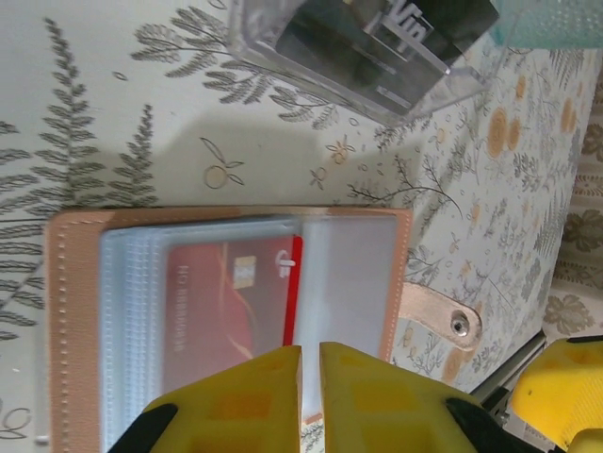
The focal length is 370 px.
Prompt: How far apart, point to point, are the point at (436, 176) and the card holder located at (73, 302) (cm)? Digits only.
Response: 20.9

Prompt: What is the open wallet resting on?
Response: The wallet is resting on a surface covered with a plant-patterned cloth.

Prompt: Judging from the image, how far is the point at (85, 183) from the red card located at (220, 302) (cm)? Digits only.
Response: 5.3

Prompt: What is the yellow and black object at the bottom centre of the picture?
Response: It is the gripper, with its two yellow fingers.

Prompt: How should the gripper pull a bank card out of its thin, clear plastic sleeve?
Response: Gently, by its exposed edge

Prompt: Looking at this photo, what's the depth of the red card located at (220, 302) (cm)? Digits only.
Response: 12.0

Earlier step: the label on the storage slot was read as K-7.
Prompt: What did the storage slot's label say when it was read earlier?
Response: K-7

